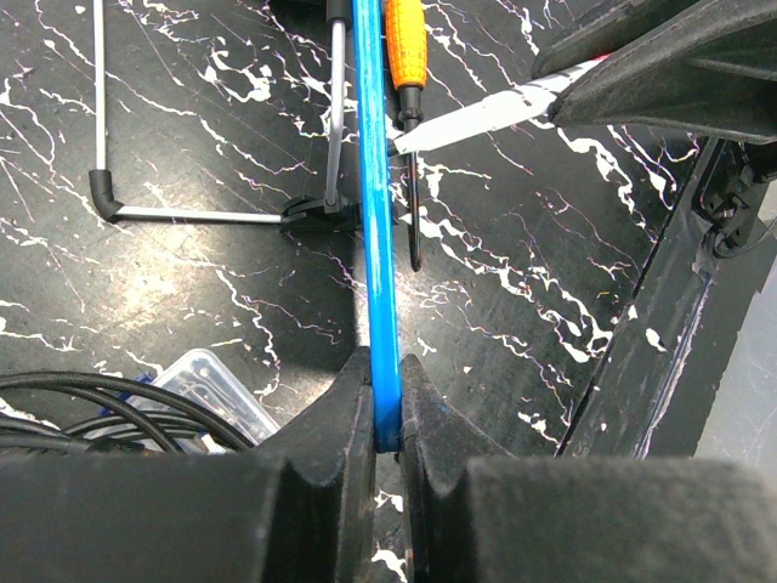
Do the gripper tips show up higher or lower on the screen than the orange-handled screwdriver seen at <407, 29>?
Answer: lower
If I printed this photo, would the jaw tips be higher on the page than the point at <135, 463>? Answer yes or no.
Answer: yes
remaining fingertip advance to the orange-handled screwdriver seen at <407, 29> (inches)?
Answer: roughly 10.6 inches
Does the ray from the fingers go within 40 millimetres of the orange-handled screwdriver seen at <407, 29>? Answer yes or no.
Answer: yes
